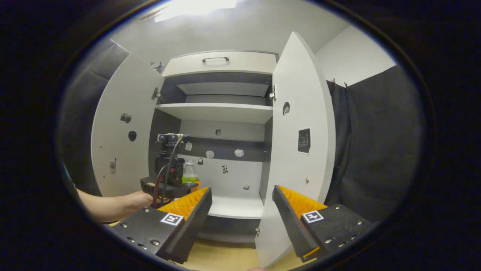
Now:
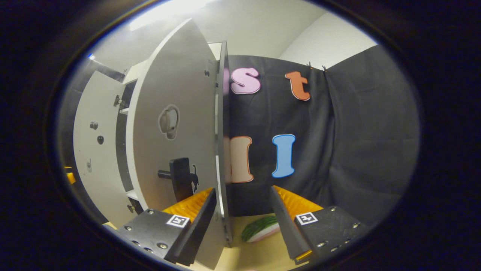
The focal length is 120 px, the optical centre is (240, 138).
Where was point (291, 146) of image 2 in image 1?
hidden
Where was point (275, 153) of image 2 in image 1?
hidden
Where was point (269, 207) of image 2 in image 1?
hidden
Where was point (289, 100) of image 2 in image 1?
hidden
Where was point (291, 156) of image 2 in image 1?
hidden
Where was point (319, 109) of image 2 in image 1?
[340, 125]
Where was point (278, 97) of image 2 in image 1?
hidden
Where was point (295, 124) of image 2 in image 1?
hidden
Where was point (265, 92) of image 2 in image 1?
hidden
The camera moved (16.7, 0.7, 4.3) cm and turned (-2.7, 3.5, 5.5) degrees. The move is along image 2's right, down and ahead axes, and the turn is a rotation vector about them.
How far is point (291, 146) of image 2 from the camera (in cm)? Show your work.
Match in image 1: hidden, so can't triangulate
Depth by eye ≈ 71.8 cm
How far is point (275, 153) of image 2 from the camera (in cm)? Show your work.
Match in image 1: hidden, so can't triangulate
Depth by eye ≈ 71.5 cm
